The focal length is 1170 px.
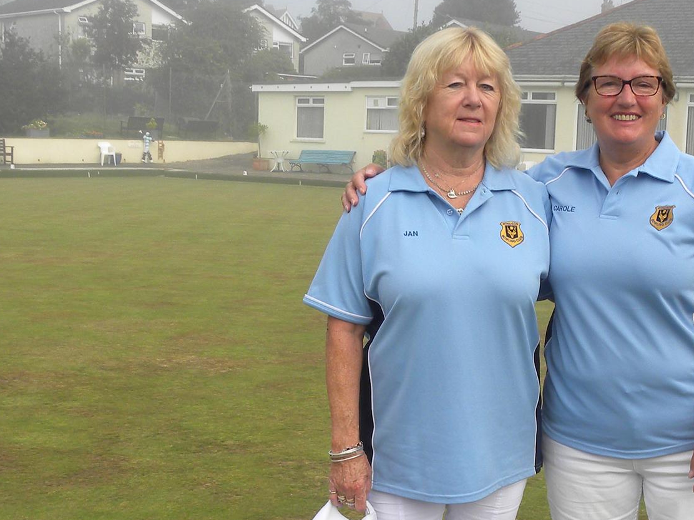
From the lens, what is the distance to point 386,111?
3693 cm

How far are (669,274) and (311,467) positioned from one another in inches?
133

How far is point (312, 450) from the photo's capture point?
6.09 meters

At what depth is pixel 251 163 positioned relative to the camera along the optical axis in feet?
140

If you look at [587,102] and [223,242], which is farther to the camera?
[223,242]

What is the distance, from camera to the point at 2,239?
15.9m

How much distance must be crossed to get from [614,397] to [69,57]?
59166 mm

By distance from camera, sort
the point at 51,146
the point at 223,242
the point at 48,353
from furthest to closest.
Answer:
the point at 51,146
the point at 223,242
the point at 48,353

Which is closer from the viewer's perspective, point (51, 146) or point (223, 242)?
point (223, 242)

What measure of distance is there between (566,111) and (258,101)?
13.5 meters

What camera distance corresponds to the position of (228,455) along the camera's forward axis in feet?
19.7

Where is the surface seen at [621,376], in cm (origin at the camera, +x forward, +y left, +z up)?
(277, -66, -28)

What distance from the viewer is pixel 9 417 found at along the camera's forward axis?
6750mm

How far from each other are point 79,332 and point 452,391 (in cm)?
689

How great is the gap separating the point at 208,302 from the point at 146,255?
146 inches

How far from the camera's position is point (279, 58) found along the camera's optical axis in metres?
59.8

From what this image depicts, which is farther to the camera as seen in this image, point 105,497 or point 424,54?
point 105,497

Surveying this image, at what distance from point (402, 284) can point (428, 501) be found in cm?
54

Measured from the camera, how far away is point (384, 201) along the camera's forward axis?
2.78 metres

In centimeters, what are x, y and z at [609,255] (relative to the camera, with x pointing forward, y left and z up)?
(273, -62, 1)

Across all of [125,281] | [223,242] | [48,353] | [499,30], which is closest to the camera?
[48,353]

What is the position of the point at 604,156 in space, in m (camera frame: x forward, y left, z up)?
(2.86, -0.63, 0.26)

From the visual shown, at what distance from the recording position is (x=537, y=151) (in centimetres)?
3146
